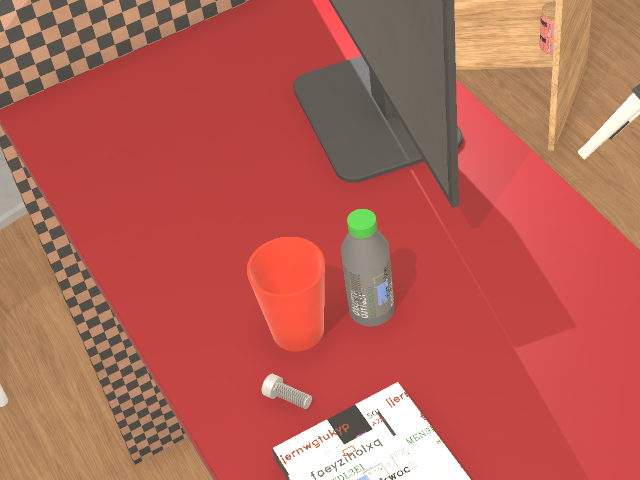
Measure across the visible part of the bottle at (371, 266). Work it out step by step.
Real size ≈ 5.0 cm
Edge pixels: (344, 270), (390, 264)
Size in pixels = √((390 − 344)² + (270 − 264)²) = 46 px
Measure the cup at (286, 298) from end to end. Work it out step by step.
Real size ≈ 12.7 cm
Edge pixels: (286, 237), (286, 349)
Size in pixels = 349 − 237 = 112 px
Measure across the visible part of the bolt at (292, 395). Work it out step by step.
Real size ≈ 5.4 cm
Edge pixels: (264, 382), (309, 404)
Size in pixels = √((309 − 264)² + (404 − 382)²) = 50 px
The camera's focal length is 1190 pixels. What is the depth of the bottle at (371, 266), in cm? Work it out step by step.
Depth = focal length × real size ÷ size in pixels = 1190 × 5.0 ÷ 46 = 129.3 cm
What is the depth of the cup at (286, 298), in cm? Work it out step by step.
Depth = focal length × real size ÷ size in pixels = 1190 × 12.7 ÷ 112 = 134.9 cm
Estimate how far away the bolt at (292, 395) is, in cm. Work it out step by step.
Depth = focal length × real size ÷ size in pixels = 1190 × 5.4 ÷ 50 = 128.5 cm
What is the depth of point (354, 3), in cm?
146.6
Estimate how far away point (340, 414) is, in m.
1.237
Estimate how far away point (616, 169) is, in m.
2.731
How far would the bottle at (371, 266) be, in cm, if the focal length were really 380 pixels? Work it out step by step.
Depth = focal length × real size ÷ size in pixels = 380 × 5.0 ÷ 46 = 41.3 cm
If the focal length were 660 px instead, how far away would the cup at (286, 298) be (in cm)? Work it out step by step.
Depth = focal length × real size ÷ size in pixels = 660 × 12.7 ÷ 112 = 74.8 cm
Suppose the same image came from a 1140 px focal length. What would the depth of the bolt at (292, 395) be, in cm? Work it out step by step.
Depth = focal length × real size ÷ size in pixels = 1140 × 5.4 ÷ 50 = 123.1 cm
